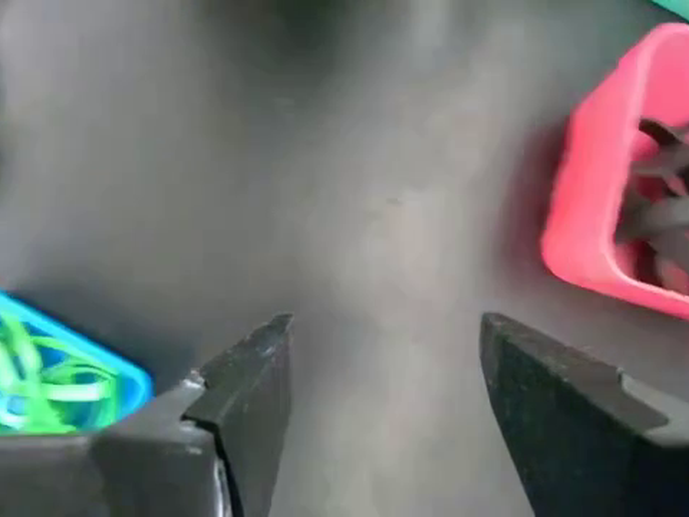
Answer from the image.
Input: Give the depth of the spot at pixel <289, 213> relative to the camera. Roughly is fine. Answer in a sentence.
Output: In this image, the depth of the spot at pixel <289, 213> is roughly 26 centimeters.
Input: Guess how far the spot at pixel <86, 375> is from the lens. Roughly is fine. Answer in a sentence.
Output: Along the camera's viewing axis, the spot at pixel <86, 375> is 22 centimeters out.
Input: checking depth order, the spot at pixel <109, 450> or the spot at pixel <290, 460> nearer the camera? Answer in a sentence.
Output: In this photo, of the spot at pixel <109, 450> and the spot at pixel <290, 460>, the one closer to the camera is the spot at pixel <109, 450>.
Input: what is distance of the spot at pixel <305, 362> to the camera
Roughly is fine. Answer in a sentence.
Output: The distance from the camera to the spot at pixel <305, 362> is 25 centimeters.
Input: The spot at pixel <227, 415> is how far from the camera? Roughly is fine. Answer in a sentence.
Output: Measured from the camera, the spot at pixel <227, 415> is 6 centimeters away.
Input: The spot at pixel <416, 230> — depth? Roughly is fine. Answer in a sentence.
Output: Seen from the camera, the spot at pixel <416, 230> lies at a depth of 27 centimeters.
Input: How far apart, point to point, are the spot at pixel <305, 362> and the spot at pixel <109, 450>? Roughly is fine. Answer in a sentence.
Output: From the spot at pixel <305, 362> to the spot at pixel <109, 450> it is 22 centimeters.
